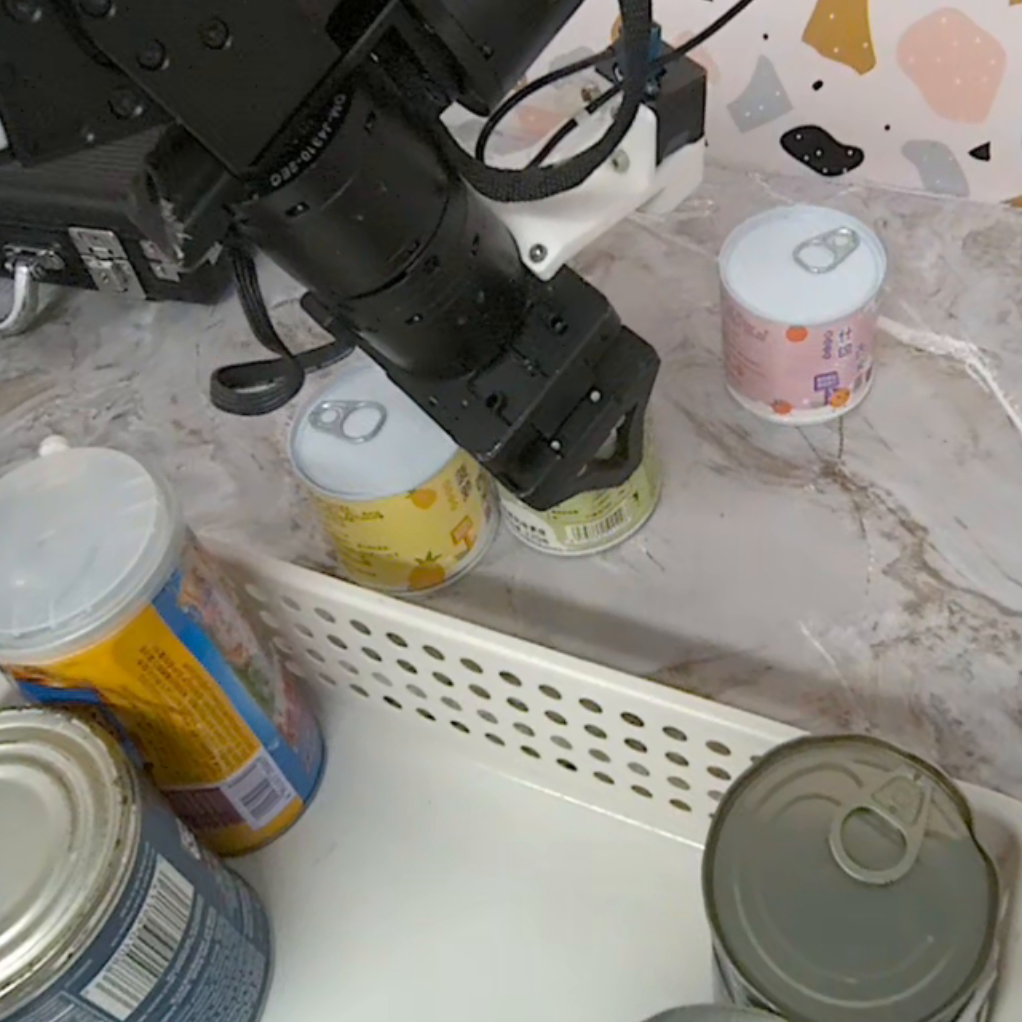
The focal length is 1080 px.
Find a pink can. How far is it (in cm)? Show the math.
Position in the image: (796, 265)
Edge pixels: (803, 205), (803, 423)
Size in the image = 423 - 205 = 218 px
Real size ≈ 9.6 cm
Depth = focal length * real size / size in the image = 1080 * 9.6 / 218 = 47.6 cm
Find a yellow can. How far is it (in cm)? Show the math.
Position in the image: (401, 492)
Edge pixels: (302, 411), (462, 571)
Size in the image = sqrt((462 - 302)^2 + (571 - 411)^2) = 226 px
Real size ≈ 9.0 cm
Depth = focal length * real size / size in the image = 1080 * 9.0 / 226 = 43.0 cm
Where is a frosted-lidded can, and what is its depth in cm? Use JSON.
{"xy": [82, 585], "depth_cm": 29.5}
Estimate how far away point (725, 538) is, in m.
0.47
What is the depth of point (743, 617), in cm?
44.9
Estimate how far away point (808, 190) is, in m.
0.61
